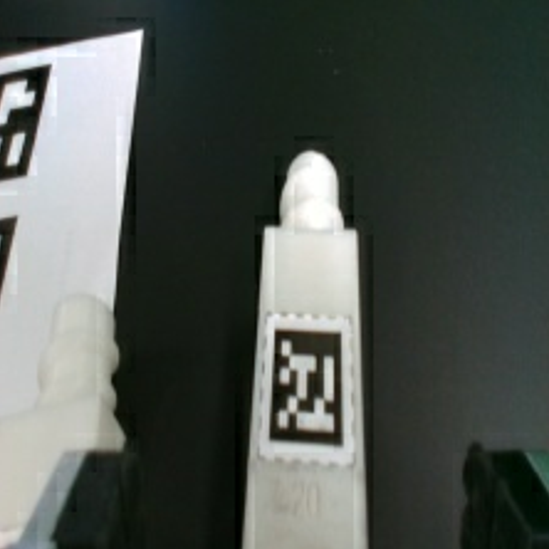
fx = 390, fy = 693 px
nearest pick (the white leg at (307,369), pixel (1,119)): the white leg at (307,369)
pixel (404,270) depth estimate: 15.5 cm
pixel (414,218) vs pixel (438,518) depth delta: 4.0 cm
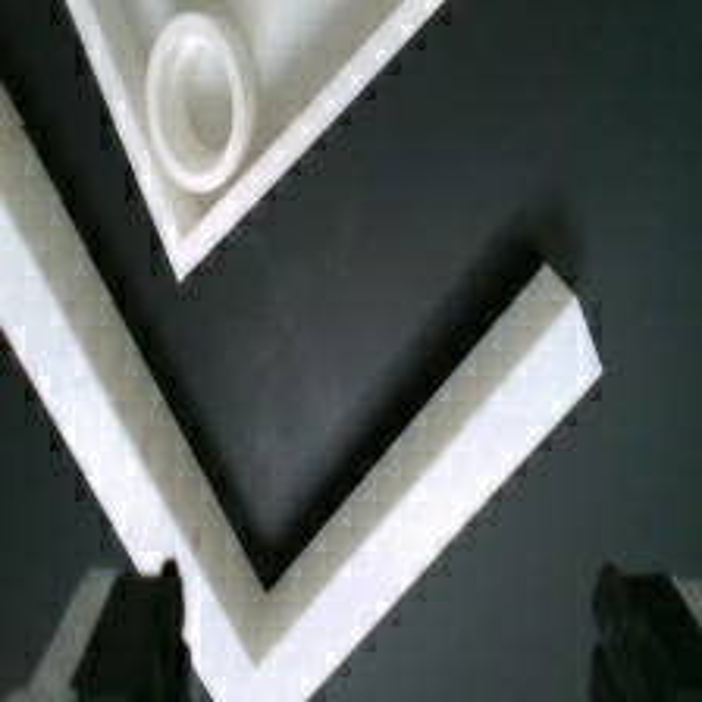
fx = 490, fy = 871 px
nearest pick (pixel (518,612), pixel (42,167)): pixel (42,167)
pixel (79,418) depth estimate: 18.5 cm
